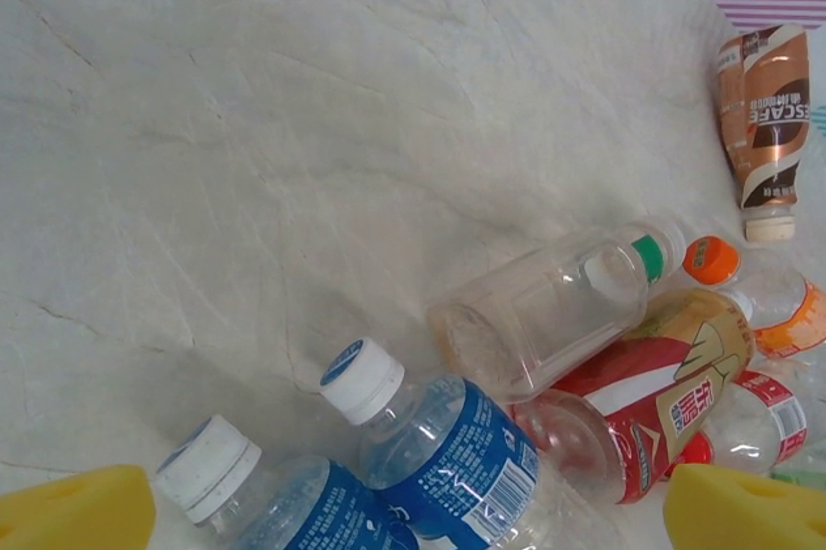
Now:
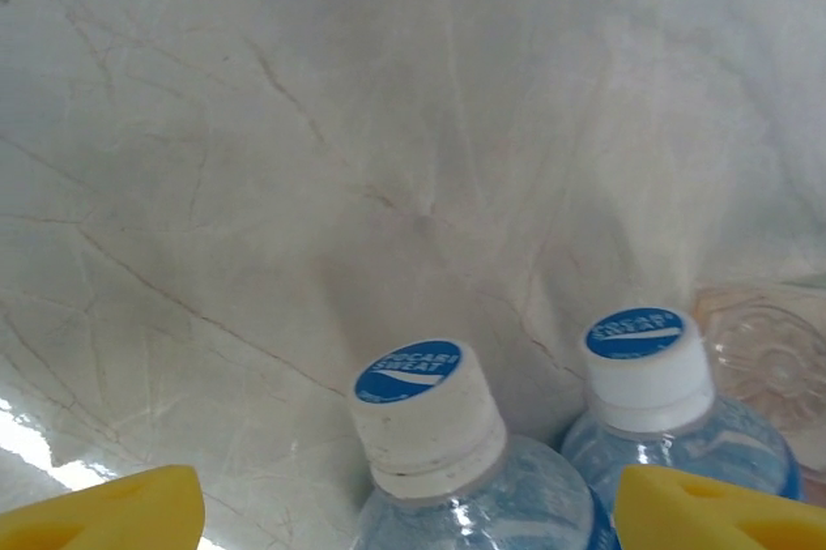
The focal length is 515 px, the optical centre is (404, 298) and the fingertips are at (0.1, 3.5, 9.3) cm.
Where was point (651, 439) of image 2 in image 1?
[377, 420]
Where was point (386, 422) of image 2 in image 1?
[167, 478]
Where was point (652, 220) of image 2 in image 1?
[365, 281]
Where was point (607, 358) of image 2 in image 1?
[324, 385]
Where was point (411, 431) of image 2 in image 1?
[183, 477]
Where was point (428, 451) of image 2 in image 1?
[198, 484]
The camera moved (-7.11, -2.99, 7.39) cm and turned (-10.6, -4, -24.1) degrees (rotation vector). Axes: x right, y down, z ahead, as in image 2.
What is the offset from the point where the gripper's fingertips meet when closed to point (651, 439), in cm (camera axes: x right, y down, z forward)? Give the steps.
Same point in image 1: (377, 420)
Lens distortion: small
With the camera's turn undone = (377, 420) rotated by (10.6, 4, 24.1) degrees = (386, 311)
Shift in x = 386 − 651 = -265 px
Pixels from centre = 386 − 404 = -18 px
Depth = (focal length × move right − pixels from centre × move ahead) / shift = (515 × (-7.11) − (-18) × 7.39) / (-265) = (-3661.65 − (-133.02)) / (-265) = -3528.63 / (-265) = 13.3 cm
Right of the camera = (x − centre x) × depth / focal length = (651 − 404) × 13.3 / 515 = 6.4 cm
Down from the camera = (y − centre y) × depth / focal length = (439 − 298) × 13.3 / 515 = 3.6 cm
From the fingertips = (right, down, depth) − fingertips = (6.4, 3.6, 13.3) − (0.1, 3.5, 9.3) = (6.3, 0.1, 4.0) cm
Between the fingers? no
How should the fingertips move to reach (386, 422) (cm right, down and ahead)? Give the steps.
Same point in image 1: (167, 478)
Lens distortion: small
With the camera's turn undone = (167, 478) rotated by (10.6, 4, 24.1) degrees = (184, 278)
Shift in x = 184 − 386 = -202 px
Pixels from centre = 184 − 404 = -220 px
Depth = (focal length × move right − pixels from centre × move ahead) / shift = (515 × (-7.11) − (-220) × 7.39) / (-202) = (-3661.65 − (-1625.8)) / (-202) = -2035.85 / (-202) = 10.1 cm
Right of the camera = (x − centre x) × depth / focal length = (386 − 404) × 10.1 / 515 = -0.4 cm
Down from the camera = (y − centre y) × depth / focal length = (422 − 298) × 10.1 / 515 = 2.4 cm
From the fingertips = (right, down, depth) − fingertips = (-0.4, 2.4, 10.1) − (0.1, 3.5, 9.3) = (-0.5, -1.1, 0.8) cm
Between the fingers? maybe
